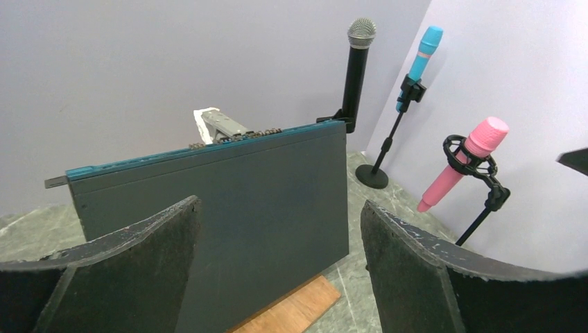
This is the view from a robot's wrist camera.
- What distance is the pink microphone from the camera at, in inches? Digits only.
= 18.5
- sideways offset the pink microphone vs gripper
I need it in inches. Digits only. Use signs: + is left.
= -12.1
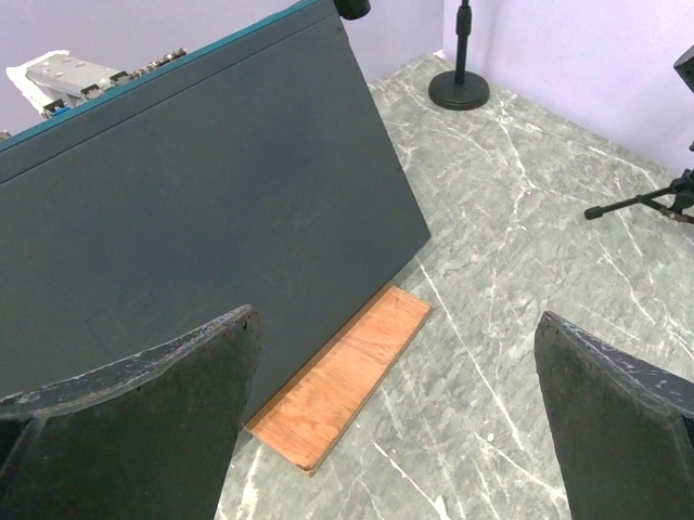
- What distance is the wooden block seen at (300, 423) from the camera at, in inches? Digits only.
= 18.1
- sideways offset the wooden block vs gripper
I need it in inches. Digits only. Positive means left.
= +4.3
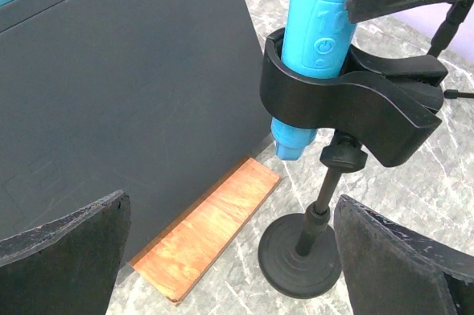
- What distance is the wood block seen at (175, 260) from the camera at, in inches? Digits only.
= 17.3
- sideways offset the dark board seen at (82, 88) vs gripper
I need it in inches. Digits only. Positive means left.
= +6.0
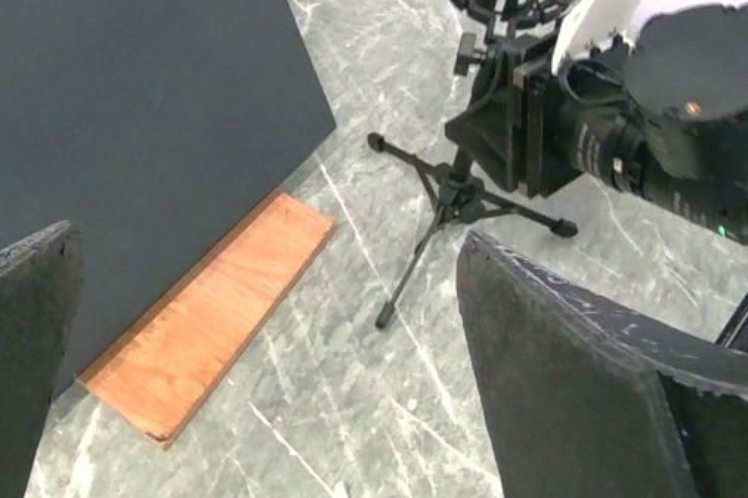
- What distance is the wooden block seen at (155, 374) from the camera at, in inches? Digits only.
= 18.1
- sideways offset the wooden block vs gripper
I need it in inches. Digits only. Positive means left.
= +3.8
